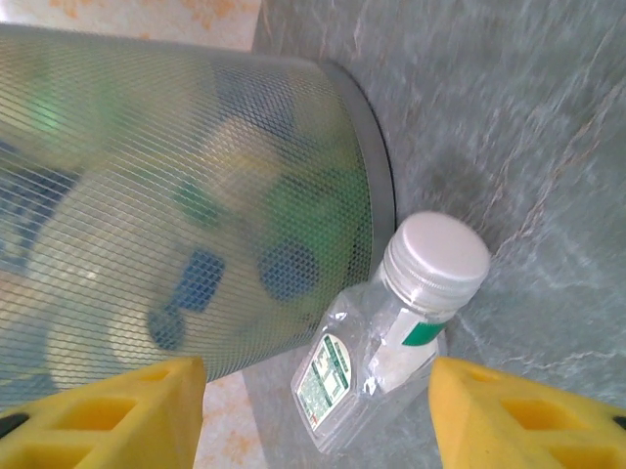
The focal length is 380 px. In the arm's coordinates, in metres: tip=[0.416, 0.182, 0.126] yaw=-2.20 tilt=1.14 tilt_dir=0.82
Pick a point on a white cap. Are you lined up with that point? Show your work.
White cap: at (435, 263)
Going straight down, the gripper lands at: (586, 287)
Gap right in the picture ~ -0.033 m
Gap up in the picture ~ 0.004 m
Picture right, in the arm's axes = (cos(yaw), sin(yaw)) = (cos(-2.20), sin(-2.20)) = (-0.589, -0.808)
Picture up, in the arm's axes = (-sin(yaw), cos(yaw)) = (0.808, -0.589)
Move = gap right * picture right + gap up * picture up = -0.033 * (-0.589, -0.808) + 0.004 * (0.808, -0.589) = (0.023, 0.024) m
Target = tip + move = (0.416, 0.182) + (0.023, 0.024) = (0.439, 0.206) m
Distance to move = sqrt(0.023**2 + 0.024**2) = 0.033 m
Lined up (within 0.02 m)? 0.033 >= 0.02, so no
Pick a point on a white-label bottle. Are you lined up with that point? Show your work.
White-label bottle: at (379, 339)
Going straight down, the gripper lands at: (586, 287)
Gap right in the picture ~ -0.056 m
Gap up in the picture ~ -0.043 m
Picture right, in the arm's axes = (cos(yaw), sin(yaw)) = (cos(-2.20), sin(-2.20)) = (-0.589, -0.808)
Picture up, in the arm's axes = (-sin(yaw), cos(yaw)) = (0.808, -0.589)
Move = gap right * picture right + gap up * picture up = -0.056 * (-0.589, -0.808) + (-0.043) * (0.808, -0.589) = (-0.002, 0.071) m
Target = tip + move = (0.416, 0.182) + (-0.002, 0.071) = (0.414, 0.253) m
Distance to move = sqrt((-0.002)**2 + 0.071**2) = 0.071 m
Lined up (within 0.02 m)? 0.071 >= 0.02, so no
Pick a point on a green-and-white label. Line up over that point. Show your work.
Green-and-white label: at (325, 385)
Going straight down, the gripper lands at: (586, 287)
Gap right in the picture ~ -0.081 m
Gap up in the picture ~ -0.084 m
Picture right, in the arm's axes = (cos(yaw), sin(yaw)) = (cos(-2.20), sin(-2.20)) = (-0.589, -0.808)
Picture up, in the arm's axes = (-sin(yaw), cos(yaw)) = (0.808, -0.589)
Move = gap right * picture right + gap up * picture up = -0.081 * (-0.589, -0.808) + (-0.084) * (0.808, -0.589) = (-0.020, 0.115) m
Target = tip + move = (0.416, 0.182) + (-0.020, 0.115) = (0.396, 0.297) m
Distance to move = sqrt((-0.020)**2 + 0.115**2) = 0.117 m
Already lined up (within 0.02 m)? 0.117 >= 0.02, so no
